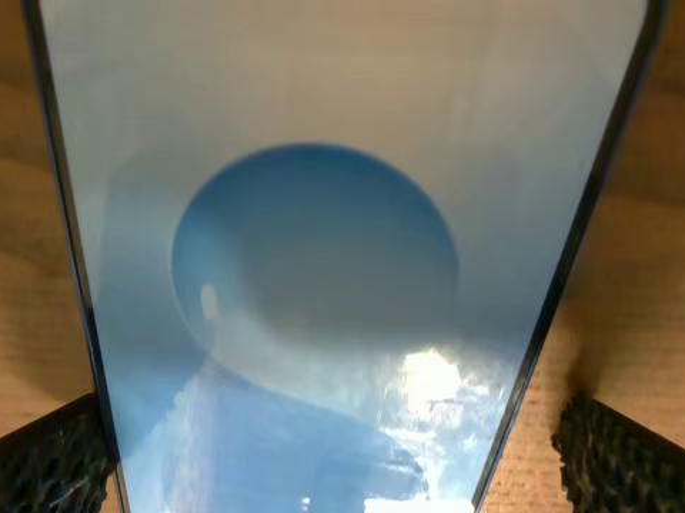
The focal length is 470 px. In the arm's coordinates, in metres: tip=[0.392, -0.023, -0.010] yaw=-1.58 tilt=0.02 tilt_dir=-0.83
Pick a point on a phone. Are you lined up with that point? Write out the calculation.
Phone: pixel (331, 156)
Going straight down, the gripper lands at: (338, 419)
Error right in the picture ≈ -0.002 m
Error up in the picture ≈ 0.055 m
Picture right, in the arm's axes = (cos(yaw), sin(yaw)) = (cos(-1.58), sin(-1.58)) = (-0.009, -1.000)
Picture up, in the arm's axes = (-sin(yaw), cos(yaw)) = (1.000, -0.009)
Move = error right * picture right + error up * picture up = -0.002 * (-0.009, -1.000) + 0.055 * (1.000, -0.009) = (0.055, 0.002) m
Target = tip + move = (0.392, -0.023) + (0.055, 0.002) = (0.447, -0.021) m
Length of the move = sqrt(0.055^2 + 0.002^2) = 0.055 m
Lined up (within 0.02 m)? 0.055 >= 0.02, so no
